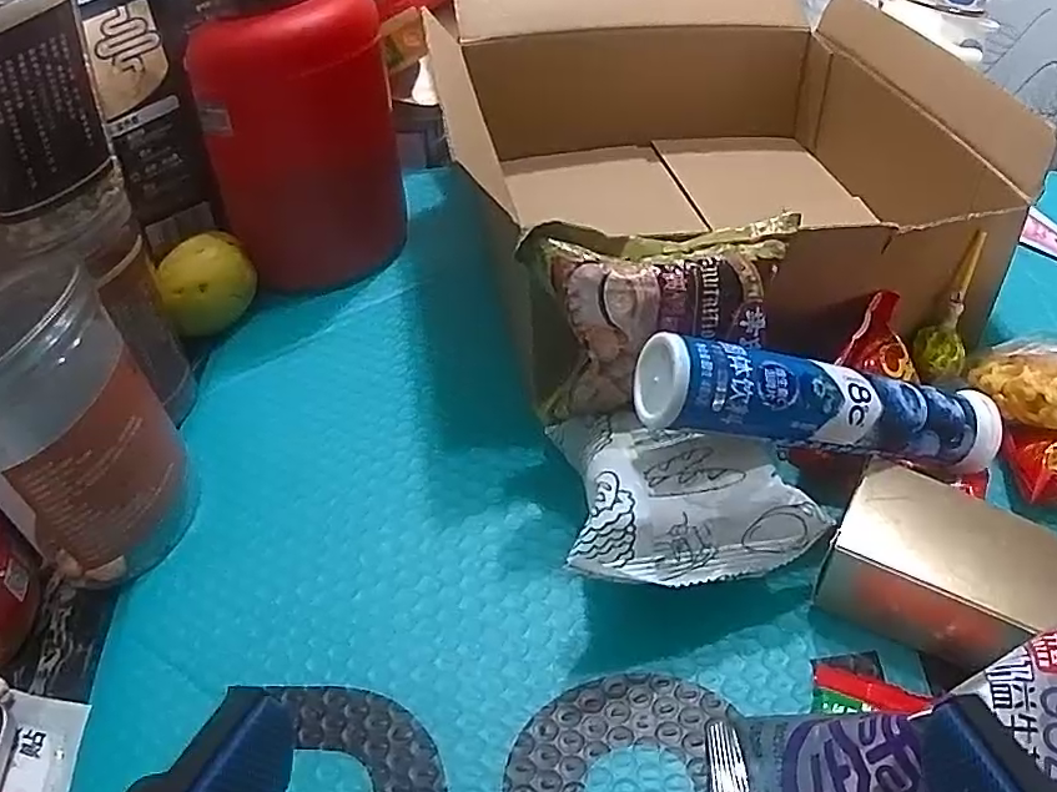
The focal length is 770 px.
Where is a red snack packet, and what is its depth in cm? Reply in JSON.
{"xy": [1055, 469], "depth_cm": 26.9}
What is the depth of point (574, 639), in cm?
25.0
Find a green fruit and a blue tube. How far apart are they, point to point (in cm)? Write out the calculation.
Green fruit: at (202, 278), depth: about 34.0 cm
Blue tube: at (695, 386), depth: about 21.1 cm
Difference across the image: about 23.7 cm
Depth difference = 34.0 - 21.1 = 12.9 cm
Straight-line distance = sqrt(difference across the image^2 + depth difference^2) = sqrt(23.7^2 + 12.9^2) = 27.0 cm
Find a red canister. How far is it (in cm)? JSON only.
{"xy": [292, 97], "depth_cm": 30.6}
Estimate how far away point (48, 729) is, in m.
0.219
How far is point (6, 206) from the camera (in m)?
0.211
